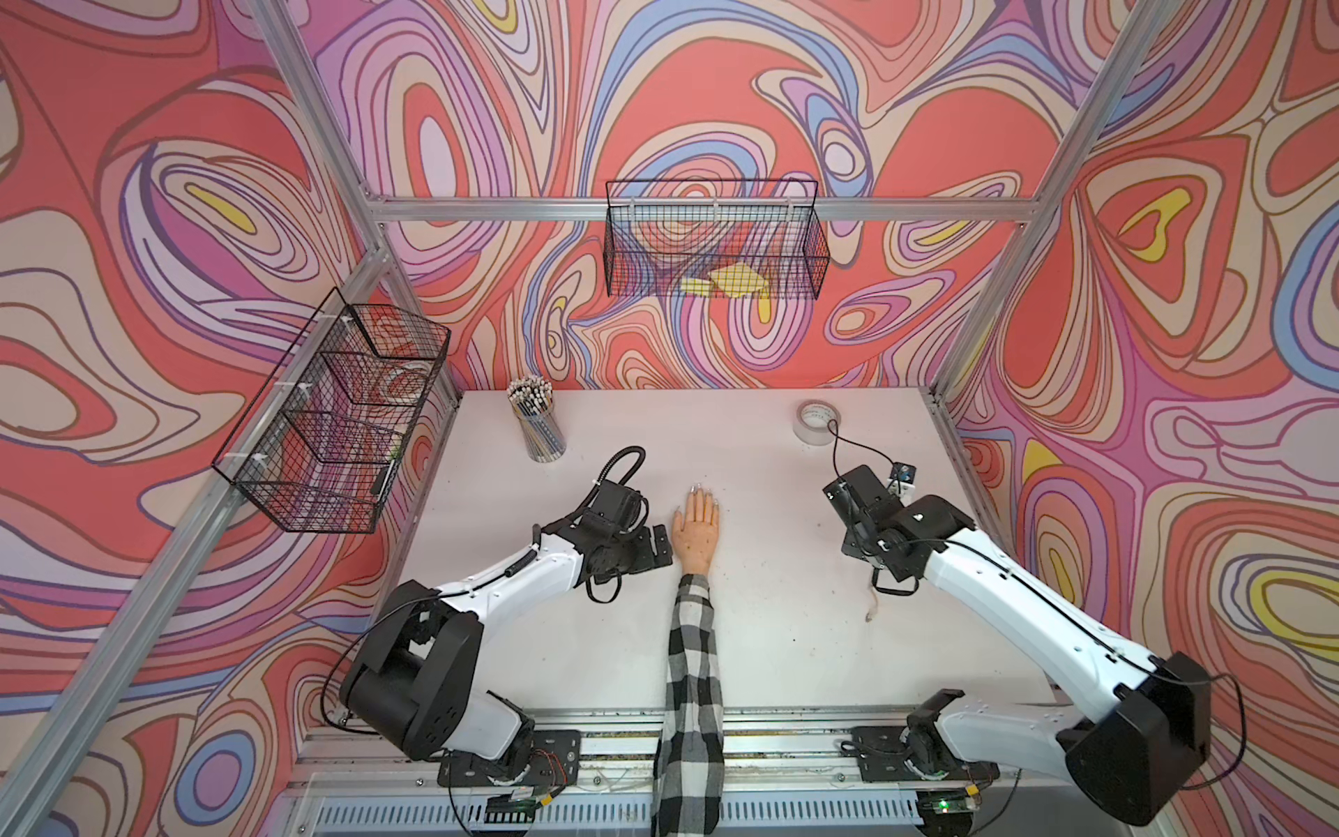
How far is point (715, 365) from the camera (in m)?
1.222
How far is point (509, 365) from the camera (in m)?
1.208
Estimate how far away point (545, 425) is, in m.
1.020
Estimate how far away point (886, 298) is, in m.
1.082
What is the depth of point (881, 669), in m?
0.829
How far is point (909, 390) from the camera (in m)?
1.264
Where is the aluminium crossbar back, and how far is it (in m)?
(379, 208), 0.895 m
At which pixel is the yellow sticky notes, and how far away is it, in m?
(739, 280), 0.931 m
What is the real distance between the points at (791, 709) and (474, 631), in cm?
58.4
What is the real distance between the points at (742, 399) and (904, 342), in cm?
39.2
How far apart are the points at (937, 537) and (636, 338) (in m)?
0.797
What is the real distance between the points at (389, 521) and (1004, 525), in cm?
123.5
